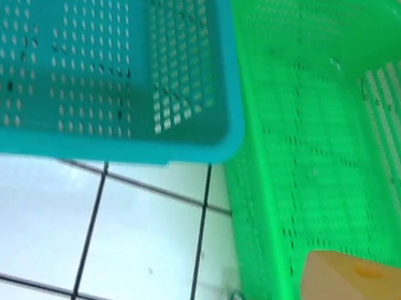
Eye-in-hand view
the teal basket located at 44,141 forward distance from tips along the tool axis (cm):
14.8
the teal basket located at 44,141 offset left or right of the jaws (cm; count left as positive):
5.7
